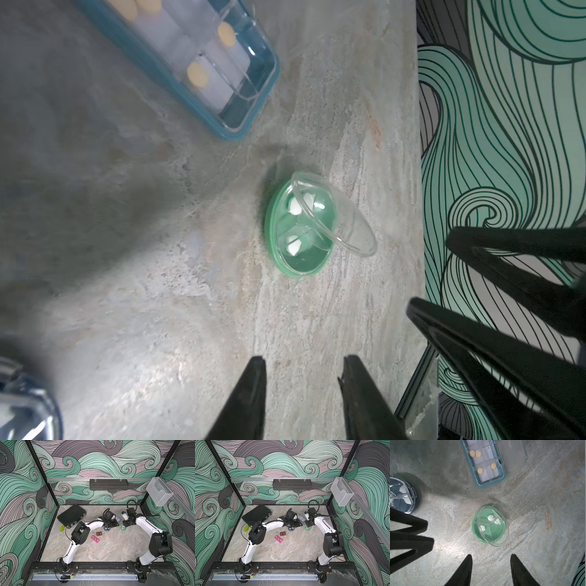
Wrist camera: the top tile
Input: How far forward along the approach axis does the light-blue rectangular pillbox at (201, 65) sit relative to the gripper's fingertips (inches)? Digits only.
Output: 3.8
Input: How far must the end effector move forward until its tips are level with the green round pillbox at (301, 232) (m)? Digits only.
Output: 0.102
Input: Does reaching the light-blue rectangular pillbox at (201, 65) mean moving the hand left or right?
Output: left
